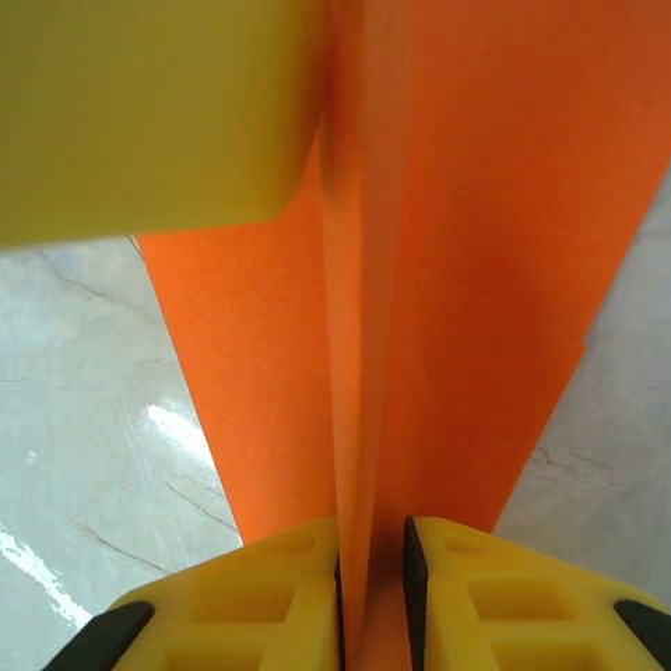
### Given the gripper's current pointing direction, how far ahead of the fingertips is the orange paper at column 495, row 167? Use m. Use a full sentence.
Looking down the gripper's axis, the fingertips are behind the orange paper at column 495, row 167 by 0.021 meters.

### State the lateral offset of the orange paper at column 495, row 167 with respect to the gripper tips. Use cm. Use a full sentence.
In the left-right direction, the orange paper at column 495, row 167 is displaced from the claw by 1.8 centimeters right.

